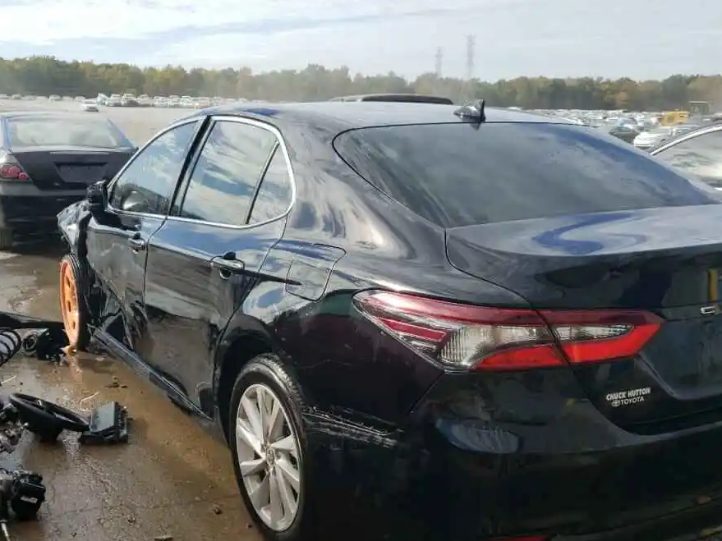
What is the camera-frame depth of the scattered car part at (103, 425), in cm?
450.0
